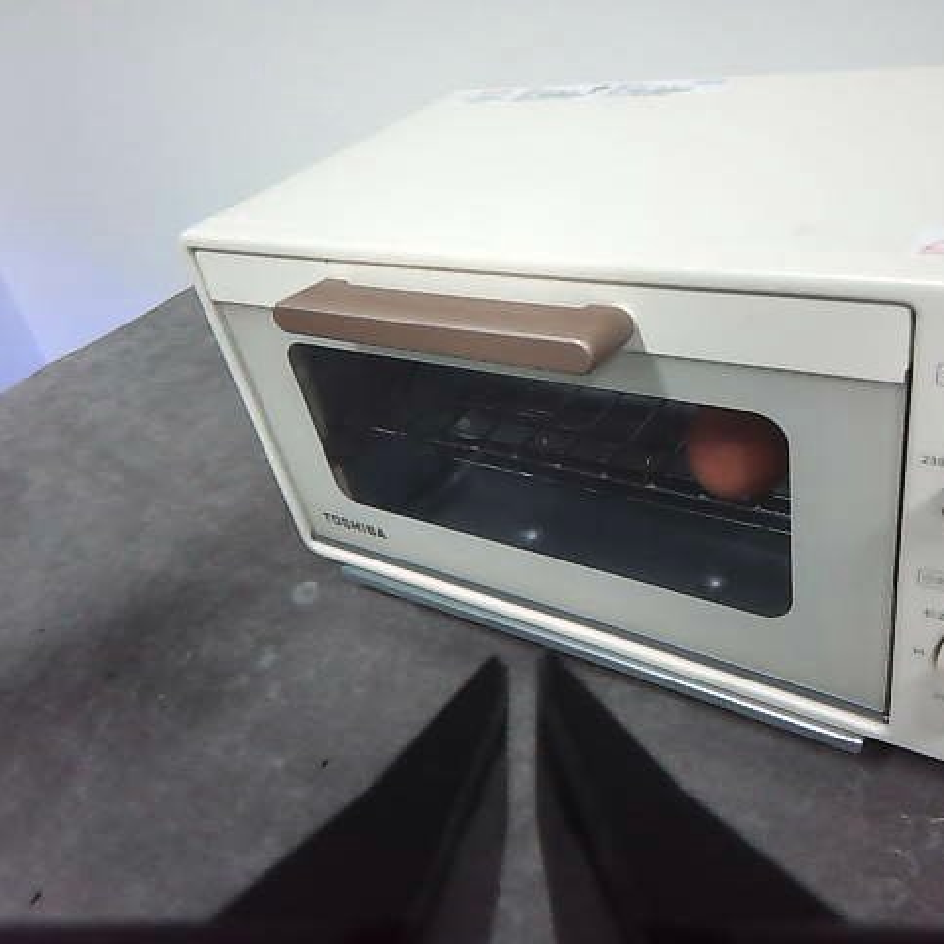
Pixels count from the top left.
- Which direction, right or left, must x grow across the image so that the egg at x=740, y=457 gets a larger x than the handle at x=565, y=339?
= right
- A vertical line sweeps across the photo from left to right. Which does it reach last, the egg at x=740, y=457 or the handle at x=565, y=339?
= the egg
